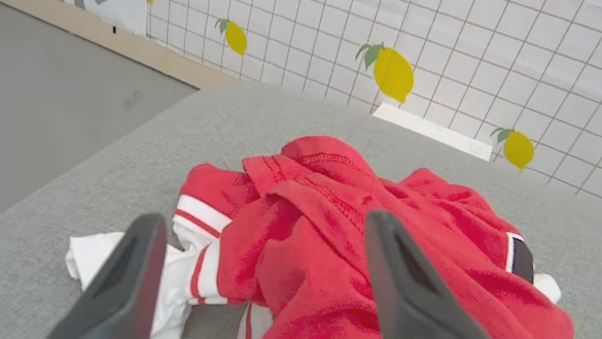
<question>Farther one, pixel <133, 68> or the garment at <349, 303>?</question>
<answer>pixel <133, 68></answer>
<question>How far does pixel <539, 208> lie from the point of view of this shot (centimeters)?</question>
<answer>approximately 41.1 cm</answer>
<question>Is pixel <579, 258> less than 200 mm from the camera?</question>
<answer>no</answer>
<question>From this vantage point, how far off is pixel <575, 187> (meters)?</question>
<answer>approximately 0.937 m</answer>
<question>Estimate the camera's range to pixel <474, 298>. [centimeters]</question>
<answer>approximately 19.3 cm</answer>
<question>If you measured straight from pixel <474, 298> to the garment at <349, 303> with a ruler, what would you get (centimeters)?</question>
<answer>approximately 4.9 cm</answer>
